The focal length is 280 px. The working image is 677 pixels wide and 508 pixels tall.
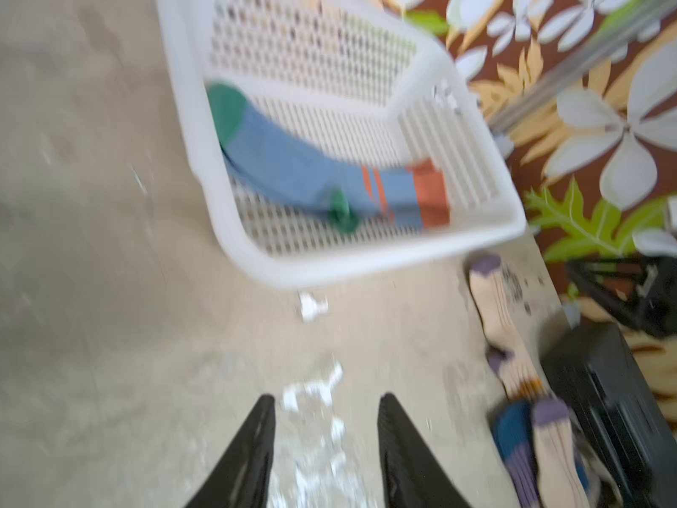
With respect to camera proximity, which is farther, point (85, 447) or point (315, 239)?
point (315, 239)

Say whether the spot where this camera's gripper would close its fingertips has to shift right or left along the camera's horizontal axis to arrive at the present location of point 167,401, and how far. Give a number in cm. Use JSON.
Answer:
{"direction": "left", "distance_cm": 11.1}

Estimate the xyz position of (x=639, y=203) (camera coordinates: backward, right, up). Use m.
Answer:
(-0.526, 0.542, 0.085)

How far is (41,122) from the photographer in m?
0.197

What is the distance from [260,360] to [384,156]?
297 mm

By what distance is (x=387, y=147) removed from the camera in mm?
408

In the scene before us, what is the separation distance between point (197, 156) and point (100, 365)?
140 mm

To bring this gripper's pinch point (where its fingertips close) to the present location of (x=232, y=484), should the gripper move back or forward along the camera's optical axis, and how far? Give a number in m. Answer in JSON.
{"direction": "back", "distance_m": 0.035}

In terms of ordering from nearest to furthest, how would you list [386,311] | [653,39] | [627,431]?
[386,311] < [627,431] < [653,39]

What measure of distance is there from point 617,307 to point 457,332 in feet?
0.521

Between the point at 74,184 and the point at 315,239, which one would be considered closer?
the point at 74,184

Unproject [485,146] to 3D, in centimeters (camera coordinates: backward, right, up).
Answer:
(-35.1, 17.9, 12.4)

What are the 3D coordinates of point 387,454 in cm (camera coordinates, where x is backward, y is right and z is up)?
(-8.6, 1.5, -5.6)

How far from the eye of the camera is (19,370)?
0.155m

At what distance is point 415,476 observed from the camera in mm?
64

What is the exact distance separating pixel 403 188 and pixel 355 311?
0.547ft

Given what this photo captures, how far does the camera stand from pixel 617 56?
546 millimetres

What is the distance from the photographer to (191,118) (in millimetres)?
144

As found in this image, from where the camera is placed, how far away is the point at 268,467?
0.289ft

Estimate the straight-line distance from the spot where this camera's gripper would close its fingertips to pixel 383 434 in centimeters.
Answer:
1.8

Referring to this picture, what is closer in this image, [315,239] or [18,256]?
[18,256]

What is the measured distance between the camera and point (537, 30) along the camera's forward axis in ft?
1.643

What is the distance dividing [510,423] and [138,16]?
57.4 cm

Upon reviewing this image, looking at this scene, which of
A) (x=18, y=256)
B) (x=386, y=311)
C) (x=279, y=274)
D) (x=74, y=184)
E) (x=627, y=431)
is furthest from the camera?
(x=627, y=431)

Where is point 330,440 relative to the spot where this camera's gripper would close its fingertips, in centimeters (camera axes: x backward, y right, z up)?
(-14.0, -0.4, -9.4)

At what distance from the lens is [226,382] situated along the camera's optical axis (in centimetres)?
20.9

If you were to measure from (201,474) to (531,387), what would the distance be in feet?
1.370
